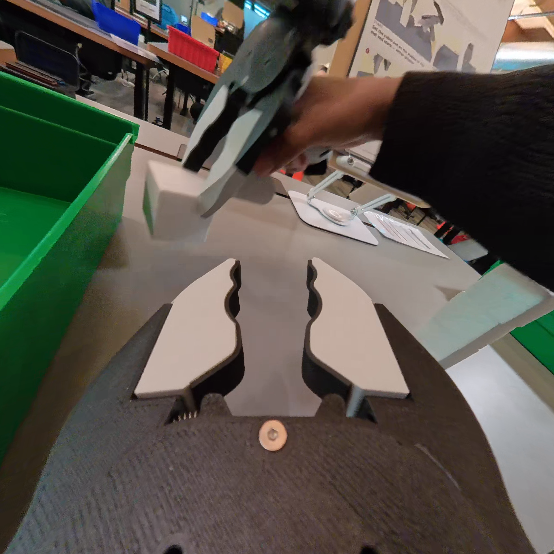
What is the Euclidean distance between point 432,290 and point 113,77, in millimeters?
It comes to 1941mm.

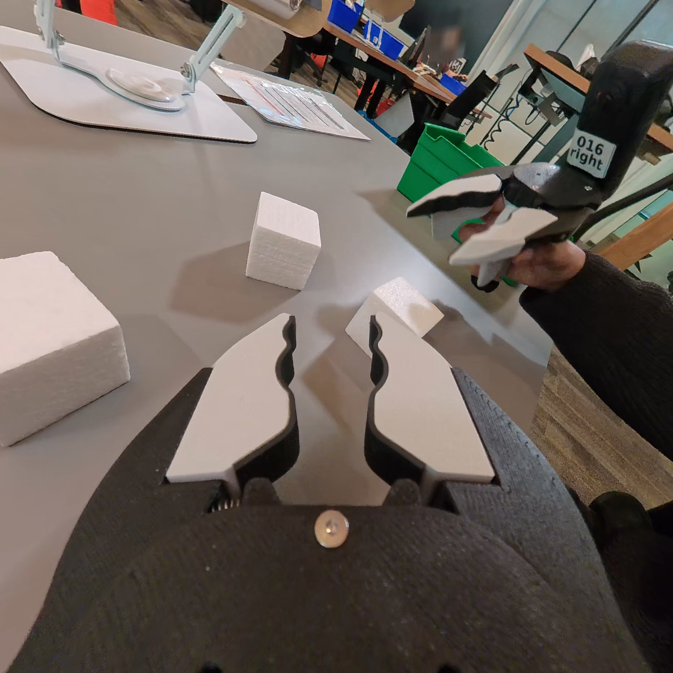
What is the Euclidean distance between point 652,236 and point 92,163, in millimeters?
It comes to 3081mm.

